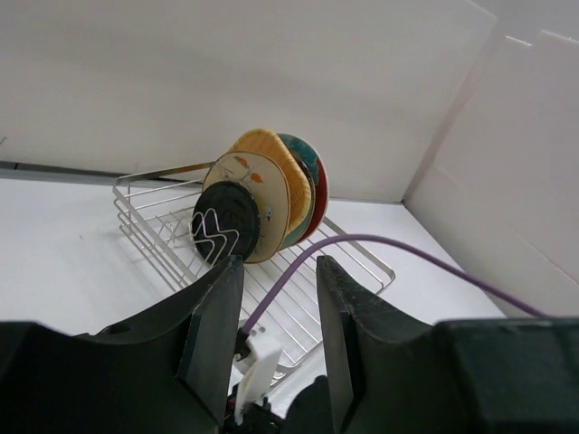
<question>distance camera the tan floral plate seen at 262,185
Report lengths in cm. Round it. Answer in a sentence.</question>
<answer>It's about 59 cm away.</answer>
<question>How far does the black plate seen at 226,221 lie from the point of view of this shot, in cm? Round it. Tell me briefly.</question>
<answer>Depth: 60 cm.</answer>
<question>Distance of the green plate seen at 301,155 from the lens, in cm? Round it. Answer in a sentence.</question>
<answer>I'd estimate 64 cm.</answer>
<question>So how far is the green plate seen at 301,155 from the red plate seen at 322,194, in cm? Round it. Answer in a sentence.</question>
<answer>That's roughly 8 cm.</answer>
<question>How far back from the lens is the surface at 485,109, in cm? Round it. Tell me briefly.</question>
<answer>Maybe 93 cm.</answer>
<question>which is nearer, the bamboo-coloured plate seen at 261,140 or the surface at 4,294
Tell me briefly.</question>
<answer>The surface at 4,294.</answer>
